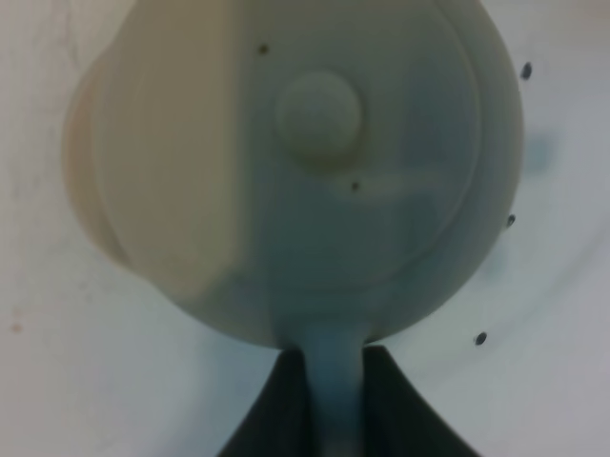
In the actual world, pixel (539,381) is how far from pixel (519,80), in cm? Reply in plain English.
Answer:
Pixel (539,381) and pixel (519,80) are 20.8 cm apart.
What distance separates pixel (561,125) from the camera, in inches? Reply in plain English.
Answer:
In camera coordinates, pixel (561,125) has a depth of 11.7 in.
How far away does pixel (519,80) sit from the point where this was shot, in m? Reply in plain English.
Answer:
From where the picture was taken, pixel (519,80) is about 0.274 m away.
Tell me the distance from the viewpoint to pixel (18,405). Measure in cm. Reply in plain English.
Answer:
From the lens, pixel (18,405) is about 23.8 cm away.
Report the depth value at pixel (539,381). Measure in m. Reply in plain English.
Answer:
The z-distance from the camera to pixel (539,381) is 0.382 m.
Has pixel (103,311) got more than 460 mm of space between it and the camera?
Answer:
no
